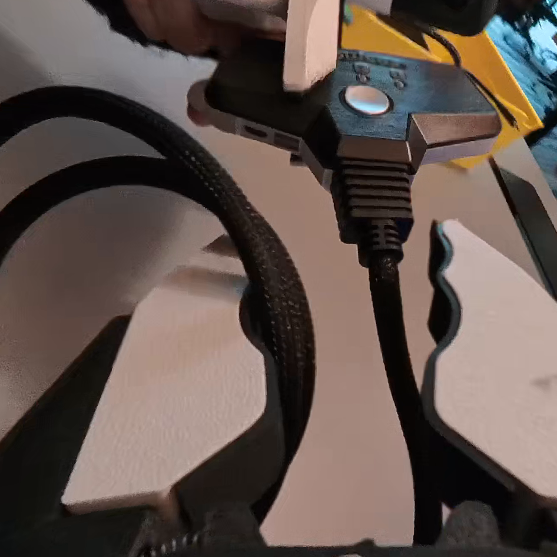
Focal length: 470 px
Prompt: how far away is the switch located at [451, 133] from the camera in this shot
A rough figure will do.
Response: 144 mm

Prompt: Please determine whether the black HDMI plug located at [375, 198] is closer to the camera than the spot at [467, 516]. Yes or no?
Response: No

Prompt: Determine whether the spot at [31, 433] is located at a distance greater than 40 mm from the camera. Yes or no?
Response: Yes

